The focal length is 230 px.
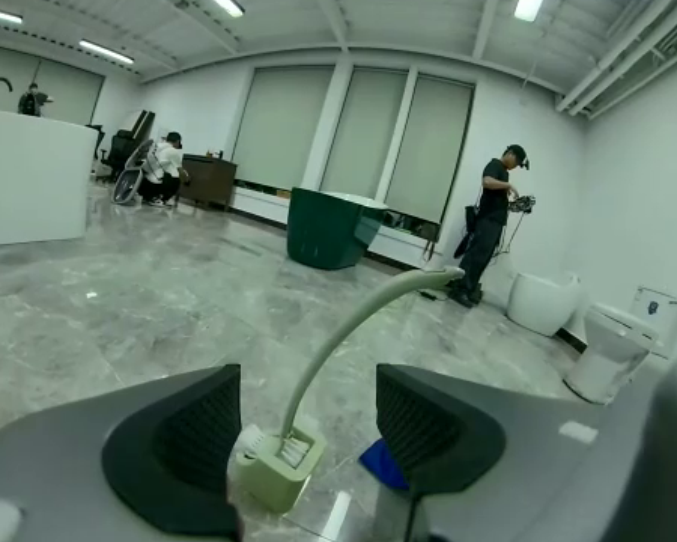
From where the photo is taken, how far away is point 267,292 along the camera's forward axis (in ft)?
3.22

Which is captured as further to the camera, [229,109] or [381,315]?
[229,109]

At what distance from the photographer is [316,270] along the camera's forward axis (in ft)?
5.28

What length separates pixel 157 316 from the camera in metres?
0.54

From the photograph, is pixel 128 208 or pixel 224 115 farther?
pixel 224 115

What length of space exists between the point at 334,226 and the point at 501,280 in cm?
223.2

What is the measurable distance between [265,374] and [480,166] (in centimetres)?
311.6

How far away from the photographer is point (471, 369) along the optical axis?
84.0 centimetres

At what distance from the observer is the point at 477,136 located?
2.38m

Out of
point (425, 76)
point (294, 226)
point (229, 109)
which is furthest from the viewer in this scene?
point (229, 109)

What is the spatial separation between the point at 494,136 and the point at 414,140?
40.48 inches

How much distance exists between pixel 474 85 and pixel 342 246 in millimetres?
3001

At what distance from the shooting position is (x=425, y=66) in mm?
2379

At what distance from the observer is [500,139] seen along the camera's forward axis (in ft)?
7.54

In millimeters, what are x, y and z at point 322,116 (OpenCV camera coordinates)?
(-187, -2223, 2863)

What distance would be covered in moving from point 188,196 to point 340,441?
12.729 ft

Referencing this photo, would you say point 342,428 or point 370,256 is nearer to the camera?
point 342,428

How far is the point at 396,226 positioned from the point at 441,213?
23.53 inches

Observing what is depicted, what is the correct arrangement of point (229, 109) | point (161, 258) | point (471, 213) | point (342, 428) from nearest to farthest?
point (342, 428)
point (161, 258)
point (471, 213)
point (229, 109)

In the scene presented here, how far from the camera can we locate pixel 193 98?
3496mm

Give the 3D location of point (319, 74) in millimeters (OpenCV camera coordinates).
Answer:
(-225, -3100, 2868)

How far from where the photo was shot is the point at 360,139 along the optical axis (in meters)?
2.87

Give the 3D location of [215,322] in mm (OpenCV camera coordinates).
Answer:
(-379, 167, 638)
